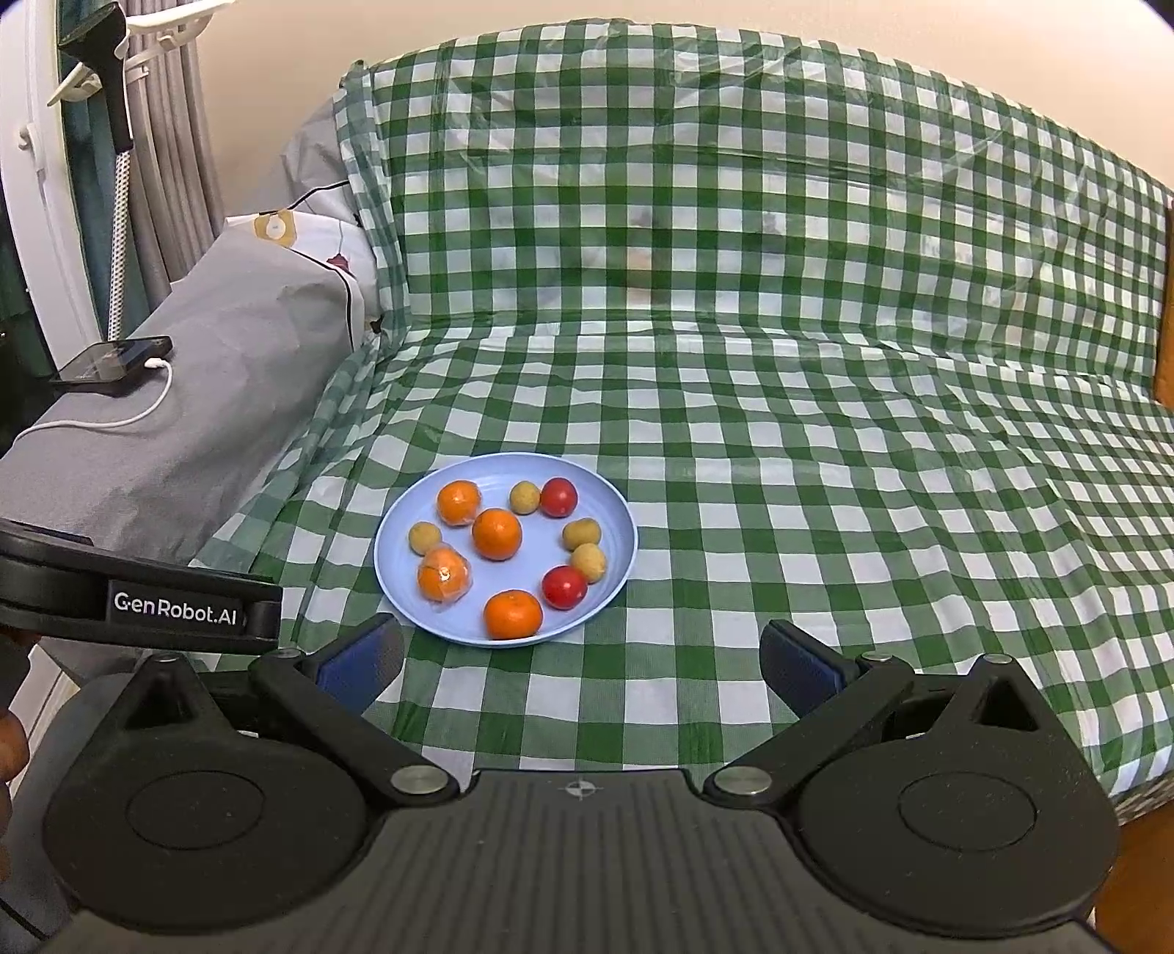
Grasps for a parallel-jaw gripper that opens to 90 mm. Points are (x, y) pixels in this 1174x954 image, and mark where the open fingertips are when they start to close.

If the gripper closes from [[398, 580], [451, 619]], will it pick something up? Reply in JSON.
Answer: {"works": false, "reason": "slips"}

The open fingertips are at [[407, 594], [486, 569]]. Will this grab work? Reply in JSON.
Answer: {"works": true}

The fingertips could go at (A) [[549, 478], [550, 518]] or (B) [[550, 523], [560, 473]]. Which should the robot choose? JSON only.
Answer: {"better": "A", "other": "blocked"}

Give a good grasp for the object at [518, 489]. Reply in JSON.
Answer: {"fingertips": [[507, 492], [582, 501]]}

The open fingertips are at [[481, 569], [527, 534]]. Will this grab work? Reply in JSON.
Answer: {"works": true}

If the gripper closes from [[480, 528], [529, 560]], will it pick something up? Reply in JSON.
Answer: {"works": true}

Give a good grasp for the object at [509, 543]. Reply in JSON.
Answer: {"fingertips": [[462, 554], [536, 540]]}

